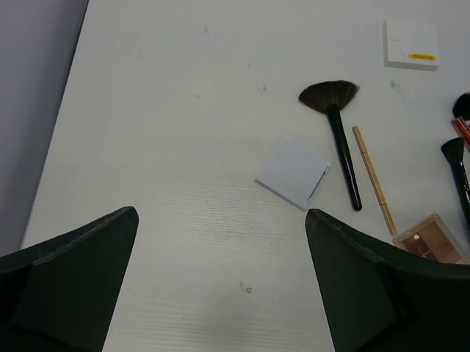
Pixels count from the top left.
Prompt: Is the black fan brush at (334, 125) positioned less than 200 millimetres from the arm's fingertips? Answer yes or no.
Response: no

Prompt: The red pencil at (462, 131) left of the gripper? Answer yes or no.
Response: no

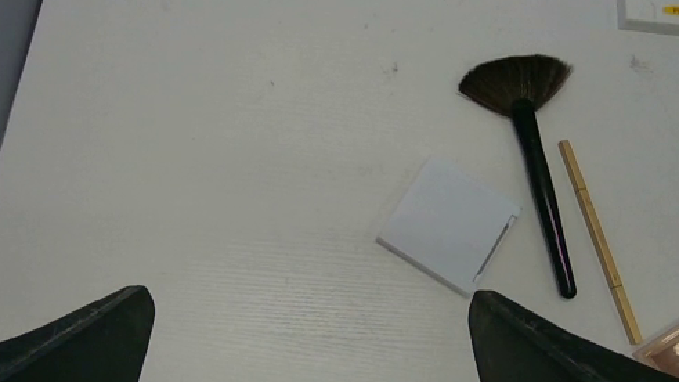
Prompt: Is the fan brush at (533, 159) positioned less than 700 millimetres from the arm's fingertips? Answer yes or no.
Response: yes

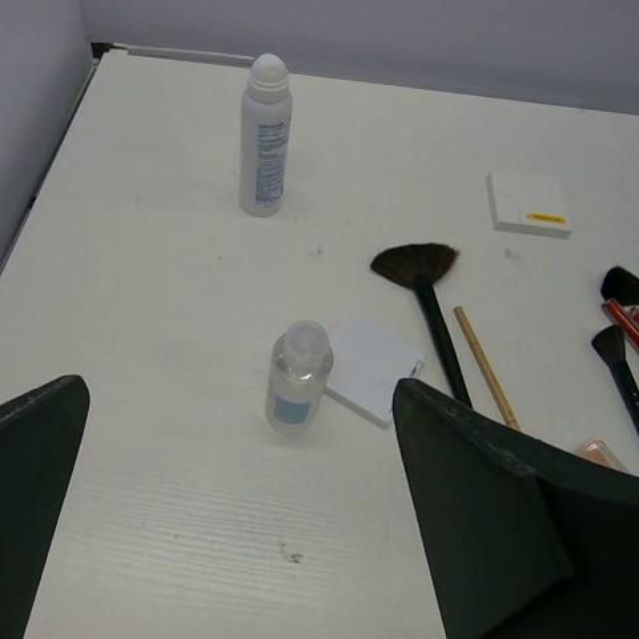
Prompt: Is the small bottle at (298, 380) positioned less than 400 millimetres from the arm's fingertips? Answer yes or no.
Response: yes

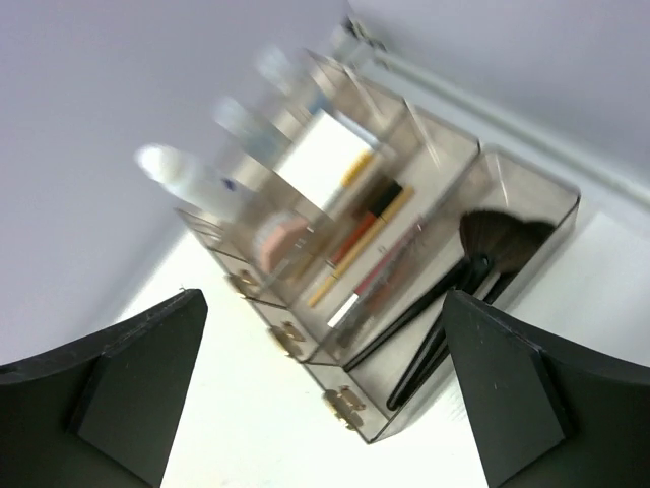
Prompt: Is the round pink compact at (276, 240) positioned less than 500 millimetres from the arm's fingertips? Answer yes or no.
Response: yes

